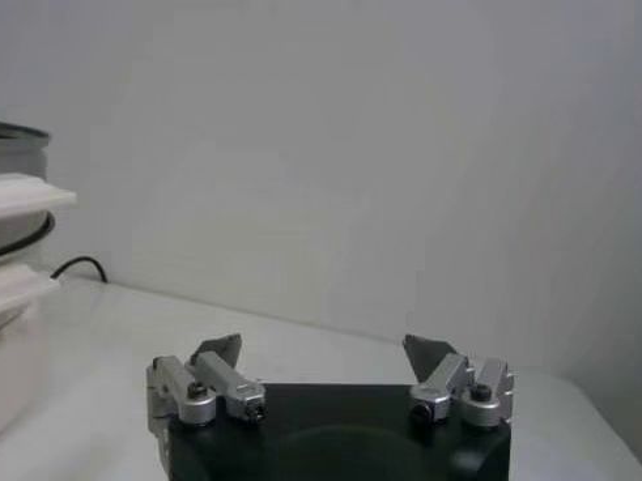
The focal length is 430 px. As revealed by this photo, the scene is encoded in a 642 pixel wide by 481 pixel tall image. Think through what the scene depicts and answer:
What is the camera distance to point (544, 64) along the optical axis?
1.552 feet

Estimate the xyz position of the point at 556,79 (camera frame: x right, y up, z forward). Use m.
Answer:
(0.256, 0.176, 0.474)

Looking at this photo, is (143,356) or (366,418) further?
(143,356)

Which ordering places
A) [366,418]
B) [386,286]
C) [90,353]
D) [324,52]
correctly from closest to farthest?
[366,418] < [90,353] < [324,52] < [386,286]

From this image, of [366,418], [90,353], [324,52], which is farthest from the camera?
[324,52]

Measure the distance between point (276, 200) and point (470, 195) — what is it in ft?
0.775

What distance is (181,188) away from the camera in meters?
0.565

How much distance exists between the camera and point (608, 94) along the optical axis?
18.53 inches

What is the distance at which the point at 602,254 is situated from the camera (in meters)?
0.509

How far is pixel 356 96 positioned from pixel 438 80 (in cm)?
9.4

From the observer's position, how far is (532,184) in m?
0.502

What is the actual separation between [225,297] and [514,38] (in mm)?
469

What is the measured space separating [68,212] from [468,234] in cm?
54.8

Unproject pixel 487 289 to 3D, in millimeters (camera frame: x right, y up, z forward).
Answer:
(205, -61, 537)

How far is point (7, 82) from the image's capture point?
578 millimetres

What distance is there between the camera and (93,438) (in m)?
0.325

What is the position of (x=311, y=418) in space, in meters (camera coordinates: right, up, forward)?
(-0.003, -0.060, 0.144)

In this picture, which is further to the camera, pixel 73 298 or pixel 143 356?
pixel 73 298

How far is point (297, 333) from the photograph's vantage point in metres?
0.549

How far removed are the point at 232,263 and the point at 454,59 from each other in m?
0.369

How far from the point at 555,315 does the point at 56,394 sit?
0.548m

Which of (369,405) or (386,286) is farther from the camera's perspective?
(386,286)

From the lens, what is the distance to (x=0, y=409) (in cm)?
30.2
